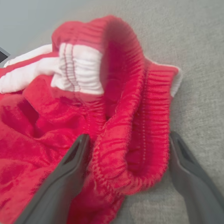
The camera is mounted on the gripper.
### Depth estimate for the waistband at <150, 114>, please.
9.9 centimetres

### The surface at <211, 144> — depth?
8.6 centimetres

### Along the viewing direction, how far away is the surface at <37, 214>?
6.2 centimetres

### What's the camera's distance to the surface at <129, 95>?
9.6 centimetres

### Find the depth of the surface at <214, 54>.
10.9 centimetres

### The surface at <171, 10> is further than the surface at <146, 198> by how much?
6.3 centimetres

